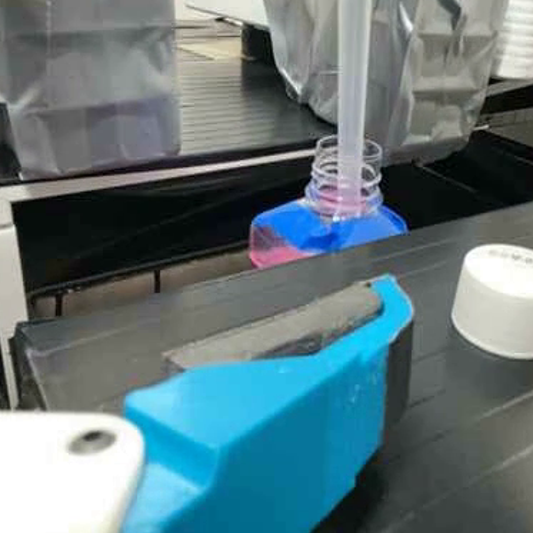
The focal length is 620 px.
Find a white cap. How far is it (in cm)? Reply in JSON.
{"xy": [512, 302], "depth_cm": 21.3}
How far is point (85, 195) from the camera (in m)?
0.344
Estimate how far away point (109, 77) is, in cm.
31.9
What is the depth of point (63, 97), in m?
0.310
